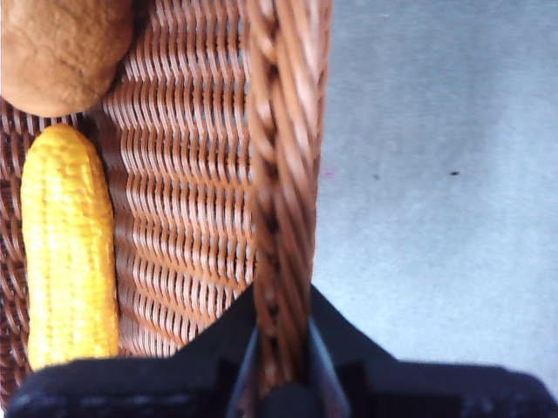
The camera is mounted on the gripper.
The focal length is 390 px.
Q1. What depth would a depth sensor at the camera report for the yellow corn cob at (x=67, y=252)? No need to be exact.
A1. 189 millimeters

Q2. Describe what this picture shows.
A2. A dark gripper is at the rim of a brown woven basket holding a yellow corn cob and a rounded brown item, beside a plain grey-blue surface.

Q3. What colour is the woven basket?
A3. Brown

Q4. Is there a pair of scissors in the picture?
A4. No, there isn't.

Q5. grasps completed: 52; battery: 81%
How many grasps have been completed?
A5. 52 grasps

